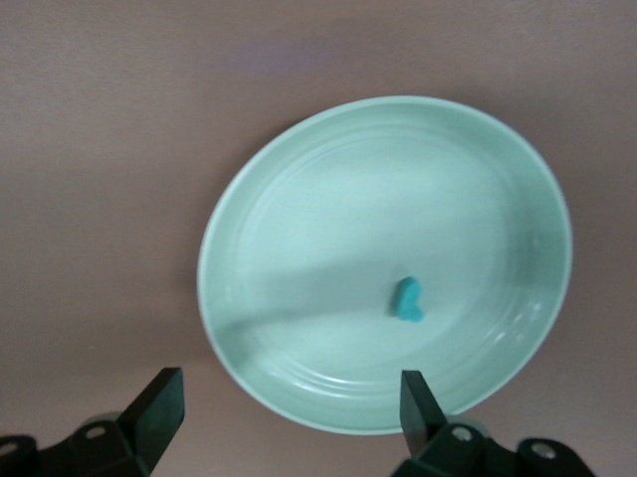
how far is the green plate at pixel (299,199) in front of gripper along the direction its pointing
Measure in mm. Just the number.
Answer: 49
Which direction along the image's vertical axis must the gripper shift to point at the green plate?
Answer: up
